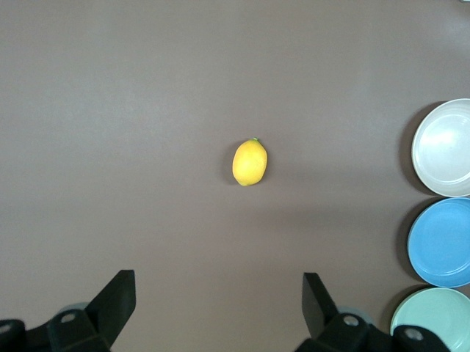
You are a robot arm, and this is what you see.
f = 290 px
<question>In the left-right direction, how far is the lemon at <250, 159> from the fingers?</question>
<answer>3.4 cm right or so.</answer>
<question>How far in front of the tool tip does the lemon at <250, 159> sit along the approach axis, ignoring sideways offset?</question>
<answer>Roughly 35.9 cm.</answer>
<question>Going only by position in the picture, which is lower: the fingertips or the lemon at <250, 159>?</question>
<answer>The fingertips are lower in the picture.</answer>
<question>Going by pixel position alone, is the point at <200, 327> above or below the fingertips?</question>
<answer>In the image, the point at <200, 327> is below the fingertips.</answer>
